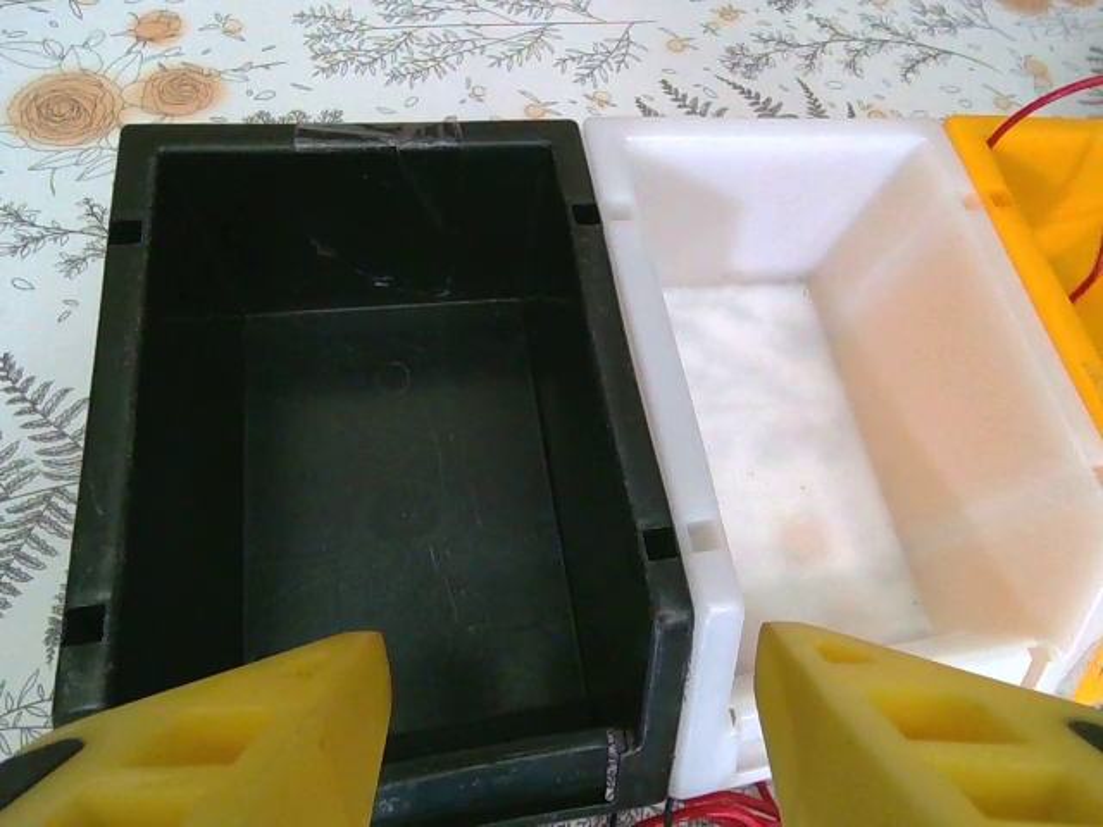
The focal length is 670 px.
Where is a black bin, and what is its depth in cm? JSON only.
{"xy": [95, 431], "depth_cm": 13.7}
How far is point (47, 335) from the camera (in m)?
0.22
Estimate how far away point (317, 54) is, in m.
0.29
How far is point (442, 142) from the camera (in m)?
0.18
